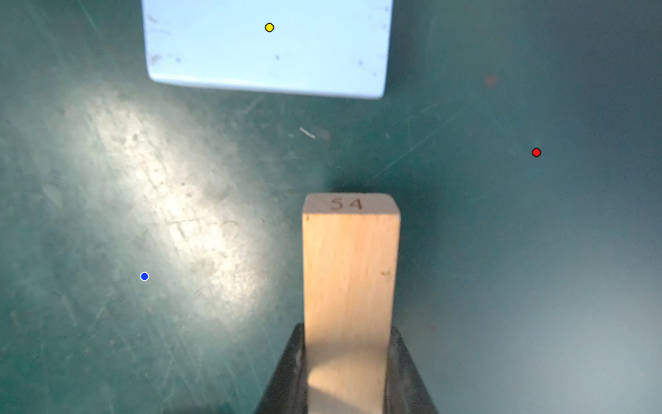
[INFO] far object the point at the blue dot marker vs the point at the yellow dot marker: point at the blue dot marker
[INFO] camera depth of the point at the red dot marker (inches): 3
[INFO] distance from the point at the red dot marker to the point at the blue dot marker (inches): 5
